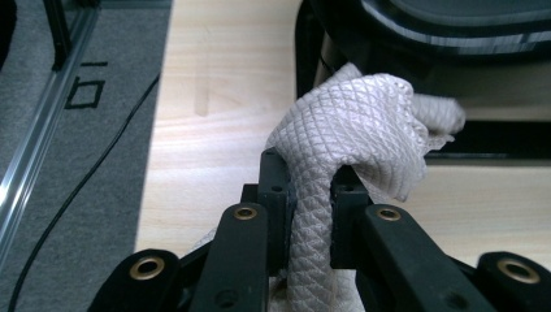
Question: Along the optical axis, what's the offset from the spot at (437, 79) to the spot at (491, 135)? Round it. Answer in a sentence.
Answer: The gap is 4 inches.

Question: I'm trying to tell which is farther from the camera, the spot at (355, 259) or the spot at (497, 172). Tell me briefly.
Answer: Farther: the spot at (497, 172)

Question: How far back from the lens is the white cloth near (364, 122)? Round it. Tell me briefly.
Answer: 3 inches, roughly.

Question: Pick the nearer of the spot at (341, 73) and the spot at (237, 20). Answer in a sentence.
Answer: That's the spot at (341, 73).

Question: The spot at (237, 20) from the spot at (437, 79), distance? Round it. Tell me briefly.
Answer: ~8 inches

